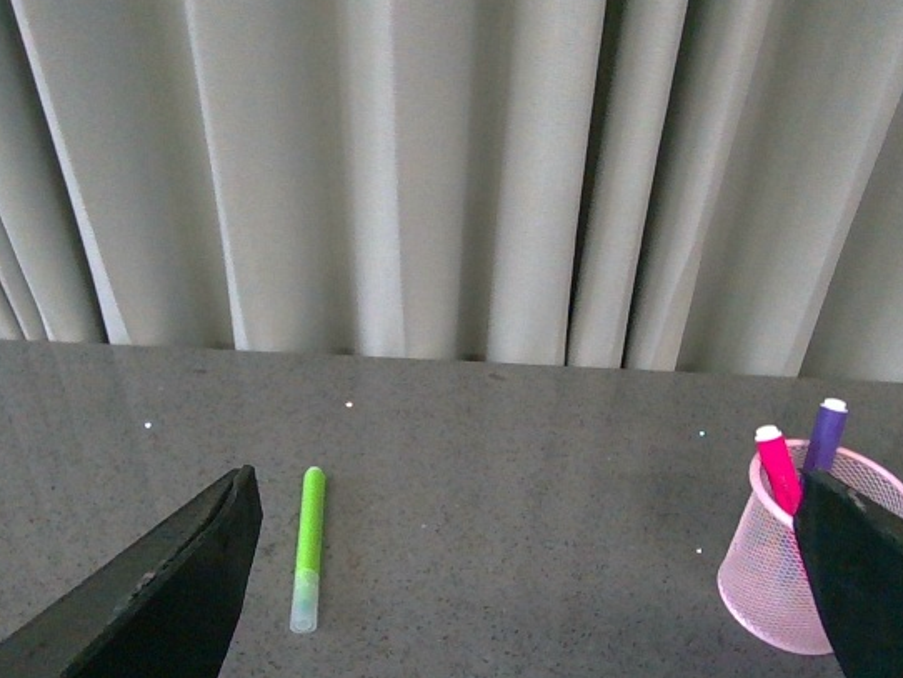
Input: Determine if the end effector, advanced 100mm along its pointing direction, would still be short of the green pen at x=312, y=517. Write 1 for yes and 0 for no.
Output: 1
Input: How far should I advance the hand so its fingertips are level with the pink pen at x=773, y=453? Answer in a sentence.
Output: The gripper's remaining advance to be level with the pink pen at x=773, y=453 is 0.214m.
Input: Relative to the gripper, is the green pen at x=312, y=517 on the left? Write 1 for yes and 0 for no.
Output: 1
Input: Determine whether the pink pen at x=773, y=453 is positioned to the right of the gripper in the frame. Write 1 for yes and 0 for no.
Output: 1
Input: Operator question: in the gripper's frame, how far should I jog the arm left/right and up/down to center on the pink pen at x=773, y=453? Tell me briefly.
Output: It's 0.166m right and 0.162m down in the gripper's frame.
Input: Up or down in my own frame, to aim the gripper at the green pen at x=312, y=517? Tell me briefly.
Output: Move the gripper down.
